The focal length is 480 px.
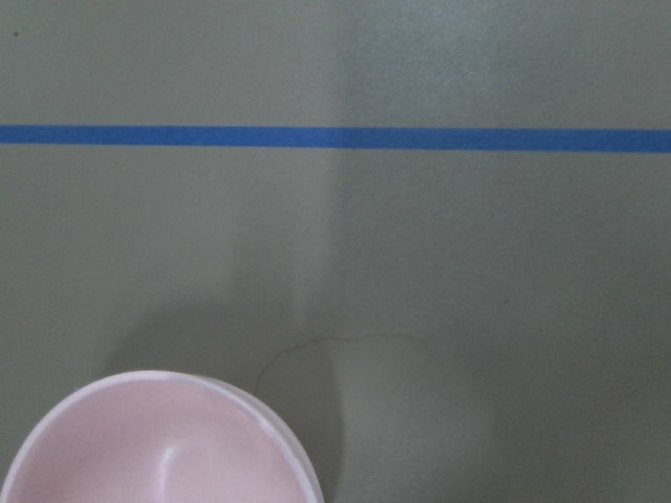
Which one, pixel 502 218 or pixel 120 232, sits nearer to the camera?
pixel 502 218

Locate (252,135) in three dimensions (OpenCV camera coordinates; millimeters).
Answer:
(-39, -53, 226)

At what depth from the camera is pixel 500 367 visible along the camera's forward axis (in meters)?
0.198

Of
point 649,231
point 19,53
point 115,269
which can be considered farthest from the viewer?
point 19,53

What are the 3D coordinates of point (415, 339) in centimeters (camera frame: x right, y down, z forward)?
(3.4, 3.8, 20.5)

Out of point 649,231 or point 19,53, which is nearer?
point 649,231

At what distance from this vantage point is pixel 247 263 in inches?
8.68

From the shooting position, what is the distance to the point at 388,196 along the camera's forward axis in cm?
21.3

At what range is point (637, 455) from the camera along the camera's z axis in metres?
0.186

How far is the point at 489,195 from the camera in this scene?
0.676 ft

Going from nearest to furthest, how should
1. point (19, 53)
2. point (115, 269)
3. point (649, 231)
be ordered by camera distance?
point (649, 231)
point (115, 269)
point (19, 53)

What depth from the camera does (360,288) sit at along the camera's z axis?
0.691ft

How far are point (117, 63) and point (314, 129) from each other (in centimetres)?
10.9

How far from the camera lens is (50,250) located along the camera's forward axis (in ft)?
0.778

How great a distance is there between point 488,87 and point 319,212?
3.61 inches

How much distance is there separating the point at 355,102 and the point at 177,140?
0.087 meters

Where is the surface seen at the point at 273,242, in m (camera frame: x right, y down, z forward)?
(-0.028, -0.003, 0.219)

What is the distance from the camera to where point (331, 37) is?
22.5 cm

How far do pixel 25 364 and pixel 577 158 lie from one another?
269 mm

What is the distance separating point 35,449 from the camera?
0.175 meters

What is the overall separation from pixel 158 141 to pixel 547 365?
20.1cm

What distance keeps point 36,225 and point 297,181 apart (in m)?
0.134
